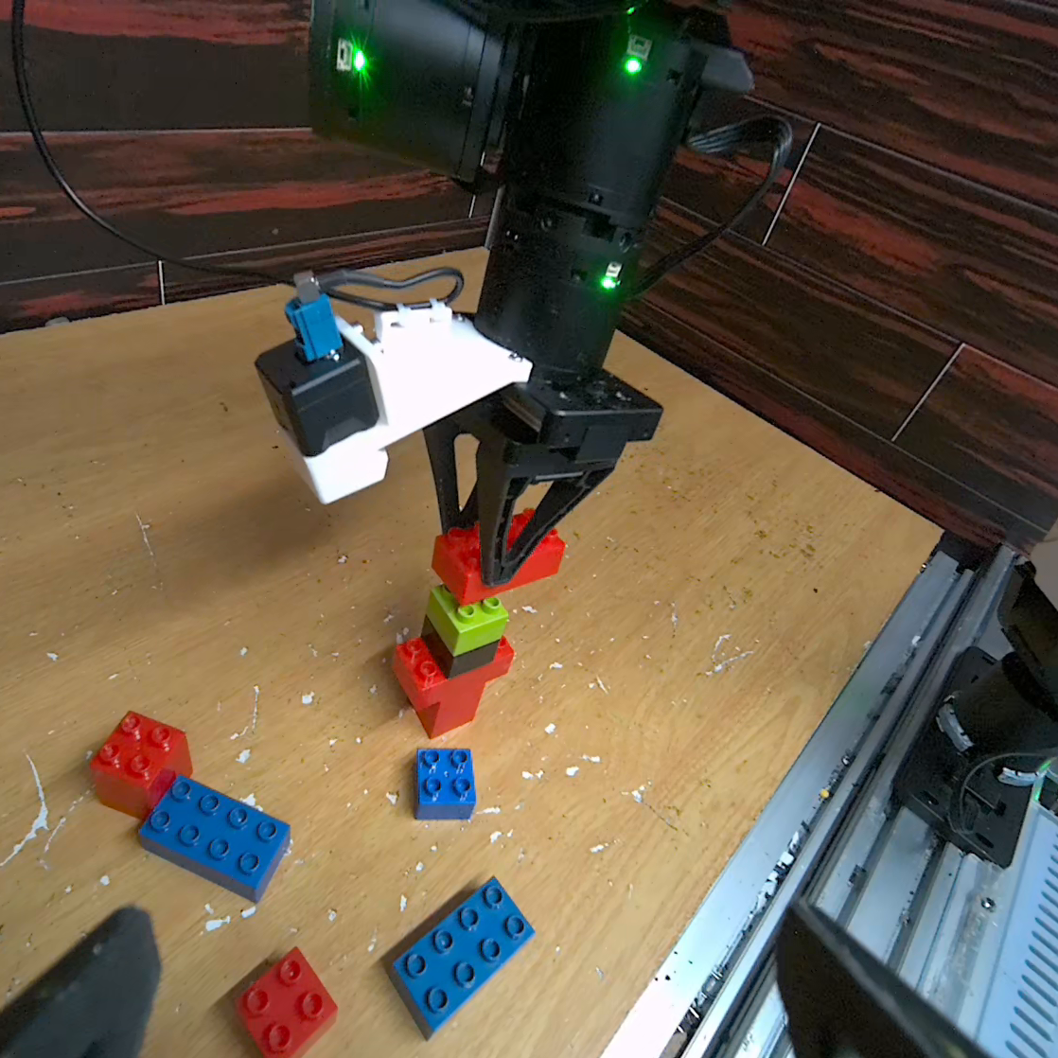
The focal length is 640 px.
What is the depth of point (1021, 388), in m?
0.62
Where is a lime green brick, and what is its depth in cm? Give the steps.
Location: (470, 625)
Edge pixels: (427, 615), (503, 632)
Apparent size = √((503 − 427)² + (632 − 615)²) = 78 px
True size ≈ 4.1 cm
Distance = focal length × true size / apparent size = 640 × 4.1 / 78 = 33.6 cm
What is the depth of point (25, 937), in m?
0.28
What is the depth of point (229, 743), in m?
0.36
